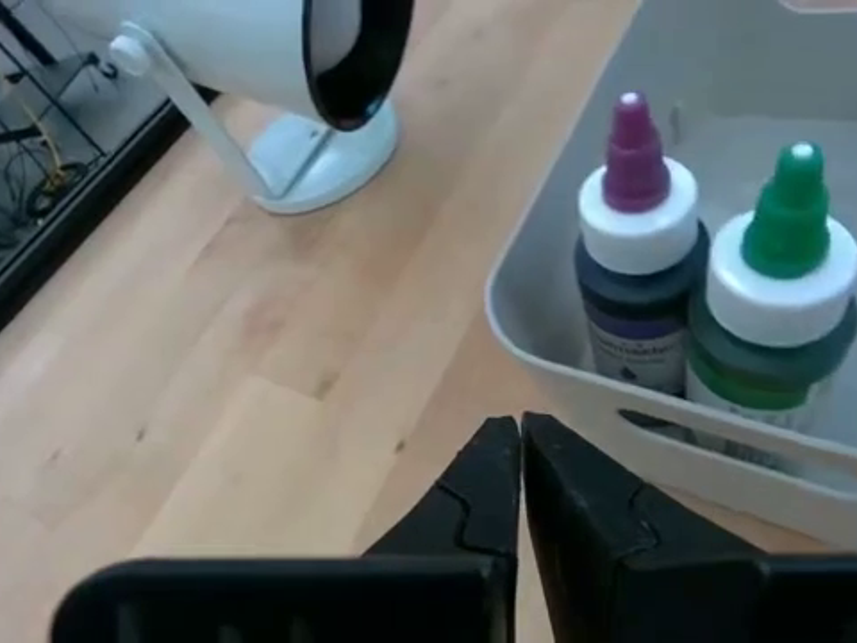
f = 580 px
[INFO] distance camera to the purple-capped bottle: 13.0 centimetres
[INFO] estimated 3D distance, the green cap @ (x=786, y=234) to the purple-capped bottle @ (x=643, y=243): 3.1 centimetres
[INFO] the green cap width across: 1.2 centimetres
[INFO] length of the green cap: 2.4 centimetres
